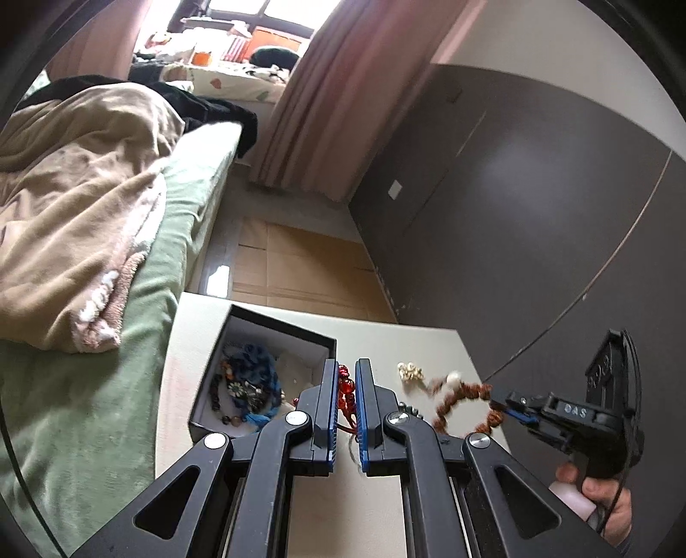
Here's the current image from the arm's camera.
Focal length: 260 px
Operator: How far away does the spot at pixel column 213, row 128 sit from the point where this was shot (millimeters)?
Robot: Roughly 700 millimeters from the viewpoint.
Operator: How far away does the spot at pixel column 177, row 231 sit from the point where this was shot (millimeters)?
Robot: Roughly 340 millimeters from the viewpoint.
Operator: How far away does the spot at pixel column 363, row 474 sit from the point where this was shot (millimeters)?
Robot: Roughly 216 millimeters from the viewpoint.
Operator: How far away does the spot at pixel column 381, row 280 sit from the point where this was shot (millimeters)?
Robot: Roughly 1296 millimeters from the viewpoint.
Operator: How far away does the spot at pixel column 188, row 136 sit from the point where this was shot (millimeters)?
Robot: Roughly 582 millimeters from the viewpoint.
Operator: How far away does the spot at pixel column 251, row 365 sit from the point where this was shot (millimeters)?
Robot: Roughly 225 millimeters from the viewpoint.
